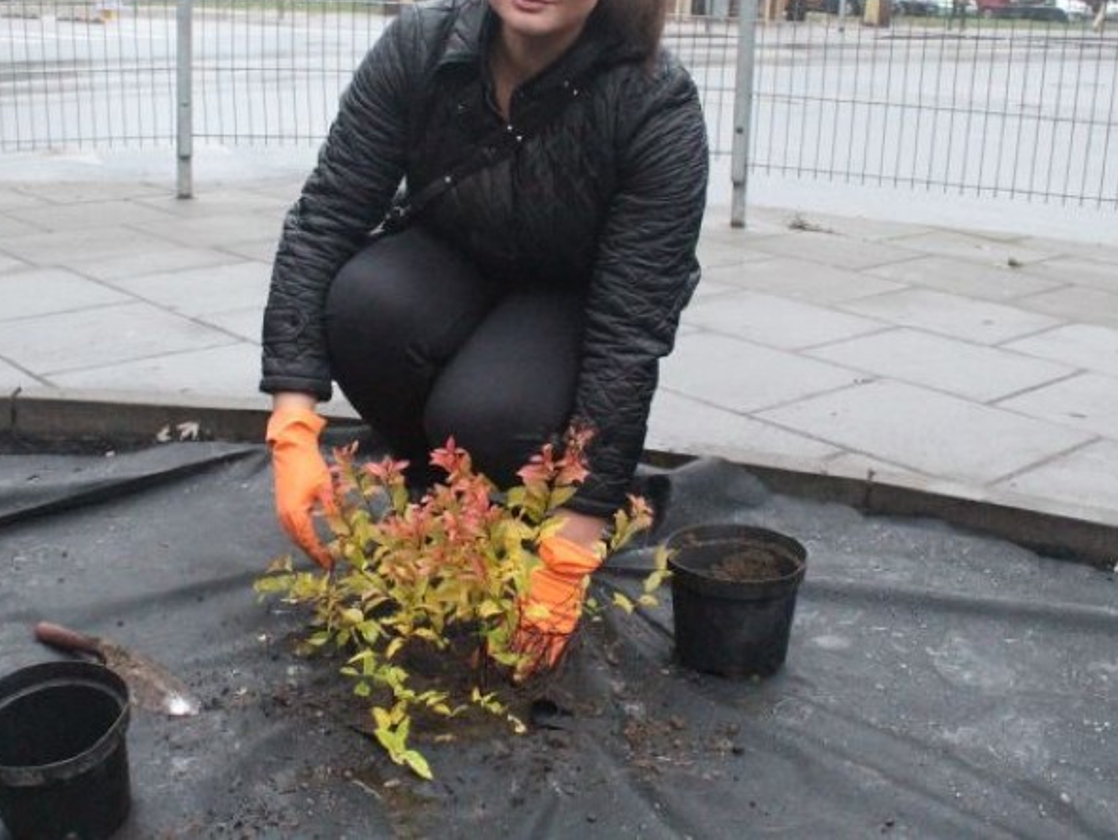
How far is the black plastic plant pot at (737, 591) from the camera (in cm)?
268.6
